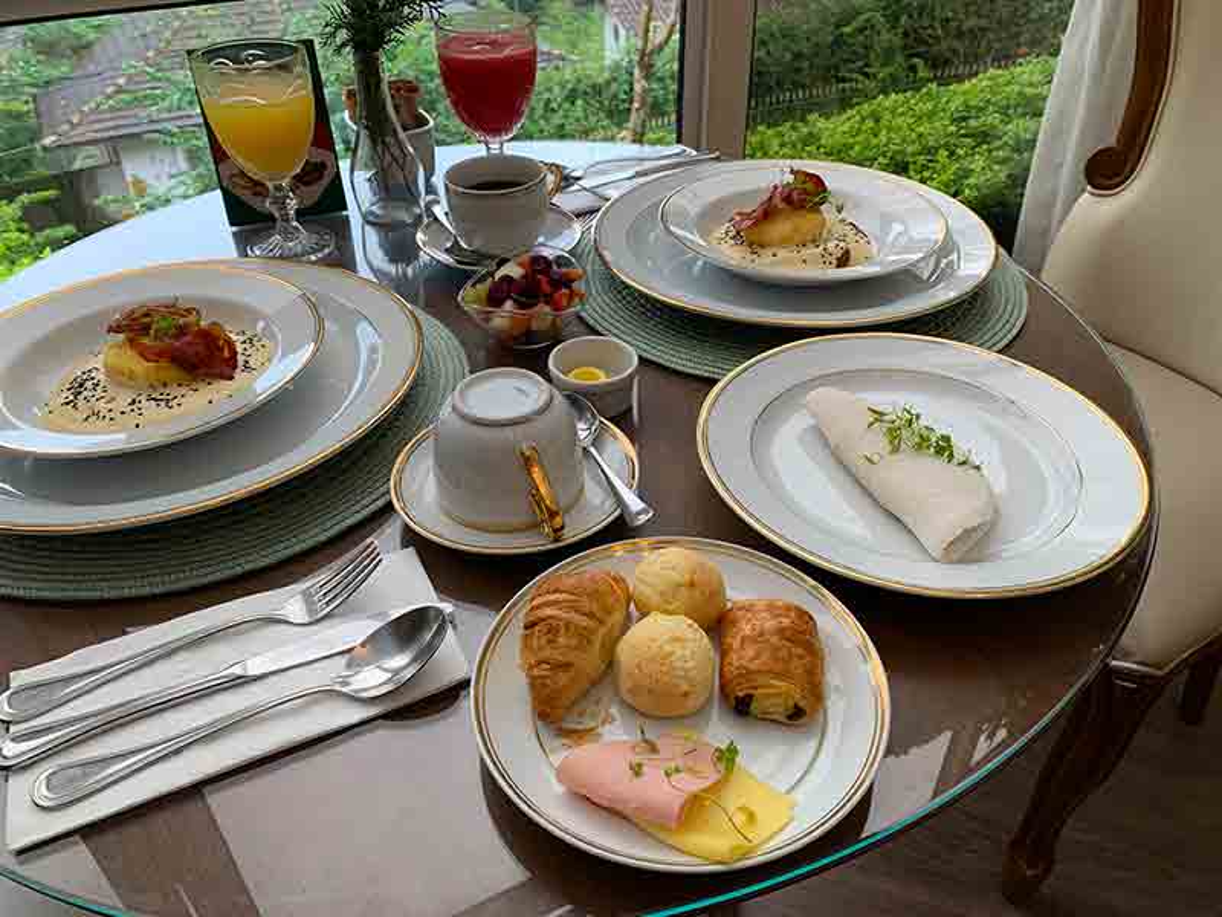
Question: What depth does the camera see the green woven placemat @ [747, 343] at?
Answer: 1165 millimeters

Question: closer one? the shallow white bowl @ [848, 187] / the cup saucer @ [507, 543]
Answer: the cup saucer

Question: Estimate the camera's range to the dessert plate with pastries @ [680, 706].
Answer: 848 millimeters

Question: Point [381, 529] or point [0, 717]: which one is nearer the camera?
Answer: point [0, 717]

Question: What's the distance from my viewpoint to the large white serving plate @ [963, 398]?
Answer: 1070 millimeters

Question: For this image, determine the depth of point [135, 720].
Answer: 863 millimeters

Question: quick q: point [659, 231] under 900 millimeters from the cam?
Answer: no

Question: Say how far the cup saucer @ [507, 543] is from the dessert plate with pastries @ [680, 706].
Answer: 162 millimeters

